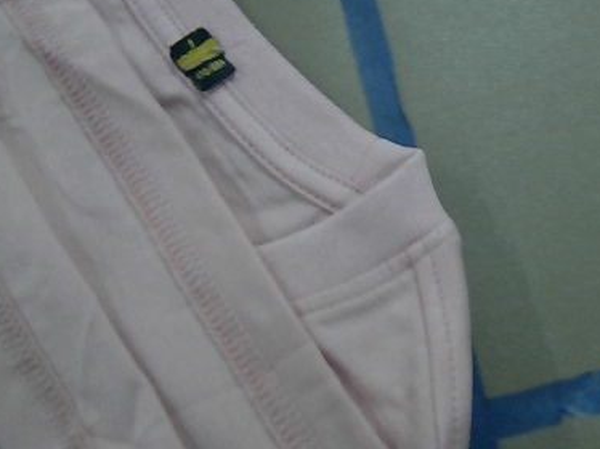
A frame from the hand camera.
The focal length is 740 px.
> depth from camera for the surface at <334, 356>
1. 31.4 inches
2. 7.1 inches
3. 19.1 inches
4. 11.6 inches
2.
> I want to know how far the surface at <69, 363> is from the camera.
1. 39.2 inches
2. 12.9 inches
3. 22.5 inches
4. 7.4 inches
4.
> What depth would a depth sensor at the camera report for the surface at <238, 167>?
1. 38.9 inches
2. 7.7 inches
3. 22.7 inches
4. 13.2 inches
2.
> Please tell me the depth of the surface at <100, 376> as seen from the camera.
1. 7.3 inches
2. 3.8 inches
1.
